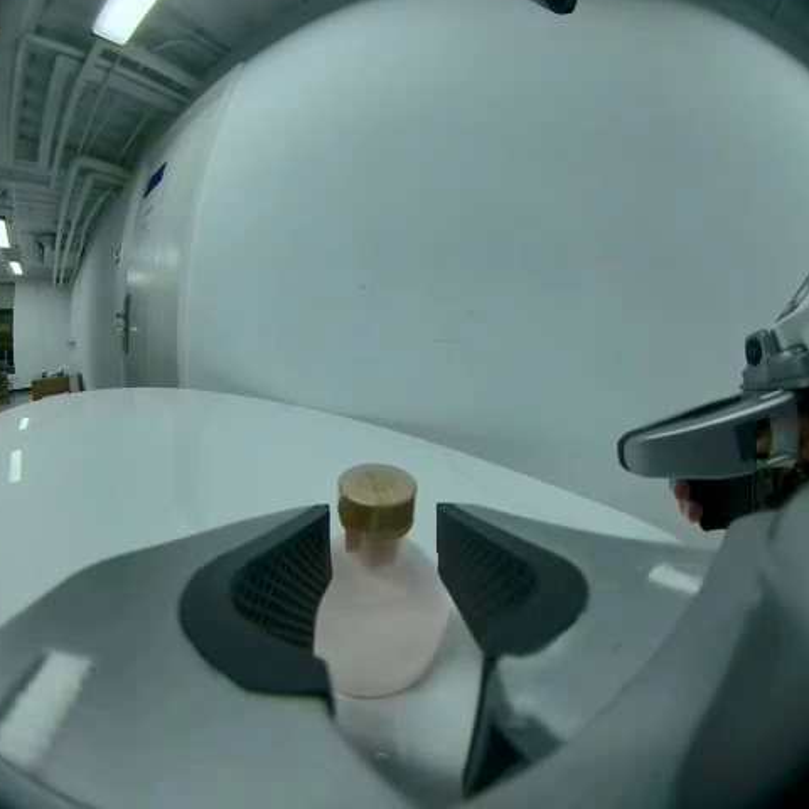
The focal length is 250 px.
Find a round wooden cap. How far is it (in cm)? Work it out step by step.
Position in the image: (375, 504)
Edges: (337, 502), (415, 502)
Size in the image = 415 − 337 = 78 px
True size ≈ 2.8 cm
Depth = focal length × true size / size in the image = 250 × 2.8 / 78 = 9.0 cm
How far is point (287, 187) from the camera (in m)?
0.495
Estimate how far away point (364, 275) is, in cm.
44.4
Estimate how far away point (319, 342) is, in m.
0.499
